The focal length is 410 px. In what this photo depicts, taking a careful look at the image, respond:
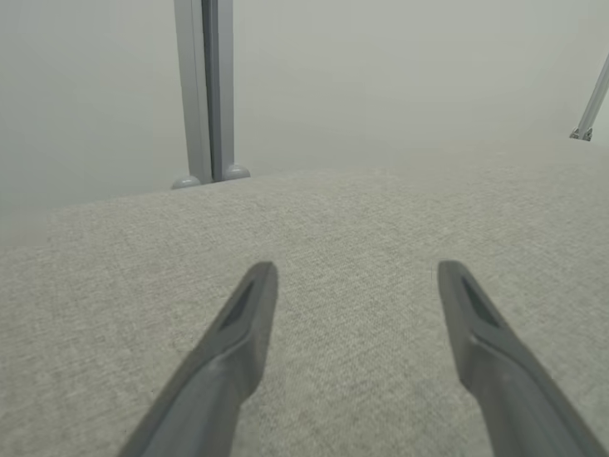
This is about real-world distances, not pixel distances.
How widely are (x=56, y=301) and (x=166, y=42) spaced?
1.319ft

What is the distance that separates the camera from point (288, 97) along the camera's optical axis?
59.8cm

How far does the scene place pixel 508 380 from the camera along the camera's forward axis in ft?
0.22

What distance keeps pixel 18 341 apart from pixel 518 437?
0.15m

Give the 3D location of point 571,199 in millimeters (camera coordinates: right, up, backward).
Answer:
(193, 22, -272)

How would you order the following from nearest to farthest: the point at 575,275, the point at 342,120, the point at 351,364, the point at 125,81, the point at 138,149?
the point at 351,364 < the point at 575,275 < the point at 125,81 < the point at 138,149 < the point at 342,120

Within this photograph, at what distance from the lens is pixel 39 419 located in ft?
0.38

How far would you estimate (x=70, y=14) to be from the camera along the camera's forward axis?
43.0cm

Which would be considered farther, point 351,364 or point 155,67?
point 155,67

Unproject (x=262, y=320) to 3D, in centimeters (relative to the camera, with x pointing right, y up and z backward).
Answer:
(-0.9, -2.0, -9.1)

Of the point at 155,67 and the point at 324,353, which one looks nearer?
the point at 324,353

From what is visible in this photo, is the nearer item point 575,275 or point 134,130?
point 575,275

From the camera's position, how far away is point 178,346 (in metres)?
0.14

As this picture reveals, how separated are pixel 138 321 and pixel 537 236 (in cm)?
20.4

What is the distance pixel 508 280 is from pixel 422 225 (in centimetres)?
6.0

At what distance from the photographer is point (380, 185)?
28.1cm

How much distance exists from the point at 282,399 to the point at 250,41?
0.51m

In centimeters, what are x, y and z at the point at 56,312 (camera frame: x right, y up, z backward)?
(-8.7, -3.0, -15.6)

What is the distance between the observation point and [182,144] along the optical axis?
551mm

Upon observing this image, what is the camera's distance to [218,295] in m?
0.17

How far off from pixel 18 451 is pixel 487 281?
0.17 m

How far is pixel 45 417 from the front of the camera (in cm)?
11.7

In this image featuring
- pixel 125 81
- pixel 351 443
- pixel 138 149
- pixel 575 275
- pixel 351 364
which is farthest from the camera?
pixel 138 149
